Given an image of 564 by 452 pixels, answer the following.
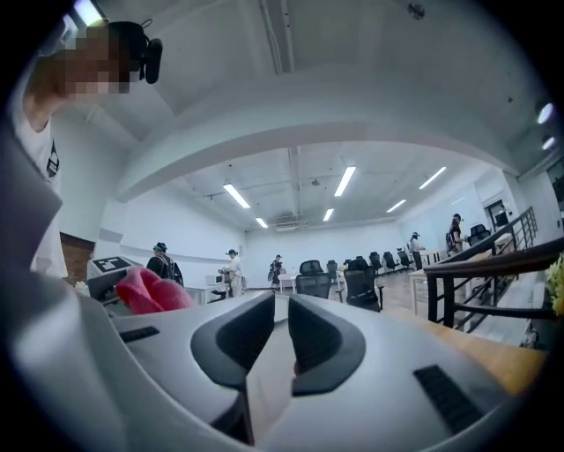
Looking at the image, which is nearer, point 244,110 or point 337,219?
point 244,110

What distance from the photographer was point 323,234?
5126 millimetres

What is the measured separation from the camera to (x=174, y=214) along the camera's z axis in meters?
2.698

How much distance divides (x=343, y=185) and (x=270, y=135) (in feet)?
8.202

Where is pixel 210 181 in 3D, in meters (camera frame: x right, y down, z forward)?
(-1.874, -1.157, 3.146)

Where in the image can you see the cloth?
[151, 292]

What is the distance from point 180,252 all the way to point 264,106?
3356mm

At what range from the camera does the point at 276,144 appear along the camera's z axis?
3.393ft

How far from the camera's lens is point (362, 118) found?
32.50 inches

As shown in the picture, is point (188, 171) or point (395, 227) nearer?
point (188, 171)

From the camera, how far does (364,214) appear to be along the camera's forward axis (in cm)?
500.7

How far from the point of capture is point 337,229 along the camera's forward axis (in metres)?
5.096

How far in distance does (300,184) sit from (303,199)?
0.992 meters

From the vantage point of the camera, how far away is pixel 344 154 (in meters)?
2.839

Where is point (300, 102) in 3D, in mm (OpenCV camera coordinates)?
(165, -1133, 970)

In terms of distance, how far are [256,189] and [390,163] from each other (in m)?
3.979

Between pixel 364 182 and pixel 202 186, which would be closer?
pixel 202 186

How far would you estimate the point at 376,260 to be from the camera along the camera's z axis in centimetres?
465.0
